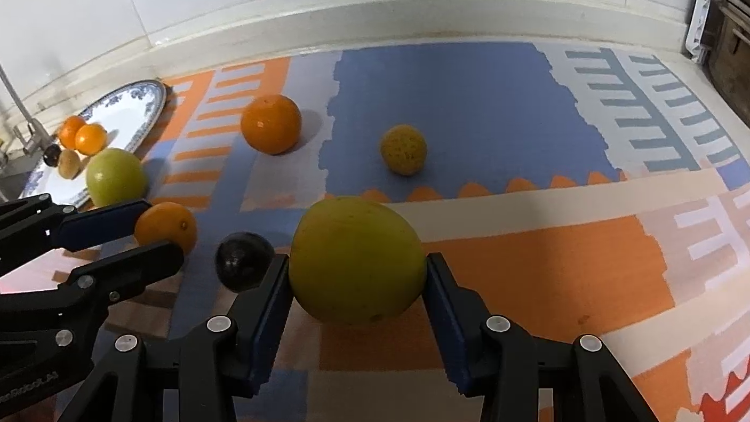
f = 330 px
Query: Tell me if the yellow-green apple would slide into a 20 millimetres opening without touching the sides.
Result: No.
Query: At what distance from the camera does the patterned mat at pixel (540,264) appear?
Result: 135 millimetres.
